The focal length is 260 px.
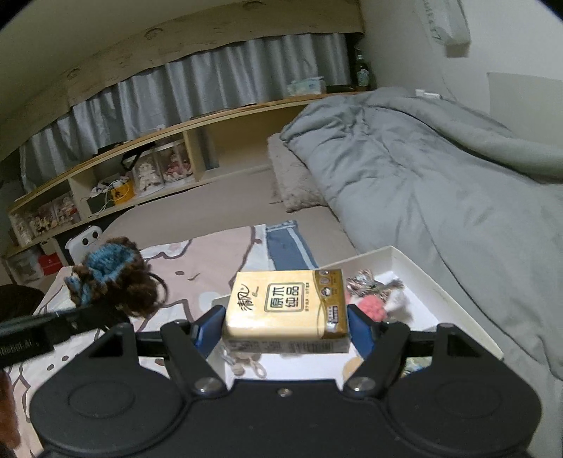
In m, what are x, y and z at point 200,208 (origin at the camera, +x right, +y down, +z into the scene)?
(-0.322, -0.133, 0.927)

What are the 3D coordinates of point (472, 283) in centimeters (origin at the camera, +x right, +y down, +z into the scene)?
(23.5, 5.0, 27.0)

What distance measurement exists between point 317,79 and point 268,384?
51.80 inches

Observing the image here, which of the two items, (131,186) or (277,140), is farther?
(131,186)

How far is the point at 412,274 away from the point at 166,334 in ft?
1.24

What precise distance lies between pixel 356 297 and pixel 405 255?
0.12 meters

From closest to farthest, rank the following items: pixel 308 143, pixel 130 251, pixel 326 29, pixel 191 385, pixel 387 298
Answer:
pixel 191 385, pixel 130 251, pixel 387 298, pixel 308 143, pixel 326 29

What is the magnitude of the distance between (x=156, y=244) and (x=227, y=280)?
363 mm

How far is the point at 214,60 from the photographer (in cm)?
111.8

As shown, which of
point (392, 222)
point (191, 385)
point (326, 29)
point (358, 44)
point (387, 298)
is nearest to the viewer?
point (191, 385)

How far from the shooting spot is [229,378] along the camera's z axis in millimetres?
309

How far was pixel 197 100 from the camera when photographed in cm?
121.8

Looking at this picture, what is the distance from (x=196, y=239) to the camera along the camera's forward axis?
2.189 ft

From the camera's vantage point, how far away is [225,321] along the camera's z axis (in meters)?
0.12

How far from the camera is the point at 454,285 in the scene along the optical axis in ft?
1.00

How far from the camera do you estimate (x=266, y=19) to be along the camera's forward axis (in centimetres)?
101.2

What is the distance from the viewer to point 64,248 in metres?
1.16

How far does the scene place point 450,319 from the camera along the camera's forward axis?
28.7cm

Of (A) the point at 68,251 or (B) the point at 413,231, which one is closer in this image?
(B) the point at 413,231

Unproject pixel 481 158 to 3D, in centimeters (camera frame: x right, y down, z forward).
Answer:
(47.1, -20.8, 48.1)

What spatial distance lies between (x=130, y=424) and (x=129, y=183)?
1.44 meters

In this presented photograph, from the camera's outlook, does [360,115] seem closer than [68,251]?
Yes

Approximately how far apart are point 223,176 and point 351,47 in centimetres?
110.8
